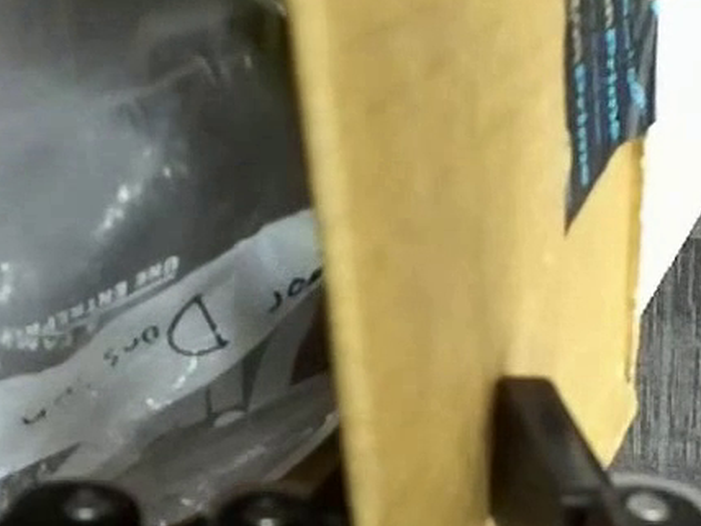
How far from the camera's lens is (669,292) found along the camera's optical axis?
1.293 meters

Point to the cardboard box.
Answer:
(439, 158)

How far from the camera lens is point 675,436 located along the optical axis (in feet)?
4.392

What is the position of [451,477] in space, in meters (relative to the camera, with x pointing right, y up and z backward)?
(0.012, -0.026, -0.148)

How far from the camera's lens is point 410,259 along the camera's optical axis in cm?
13.2

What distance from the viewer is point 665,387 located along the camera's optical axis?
132.6 cm

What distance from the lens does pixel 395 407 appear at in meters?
0.128

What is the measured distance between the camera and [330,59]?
0.109 m

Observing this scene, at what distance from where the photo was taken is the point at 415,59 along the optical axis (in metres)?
0.131

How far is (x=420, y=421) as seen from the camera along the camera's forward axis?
13.7 centimetres
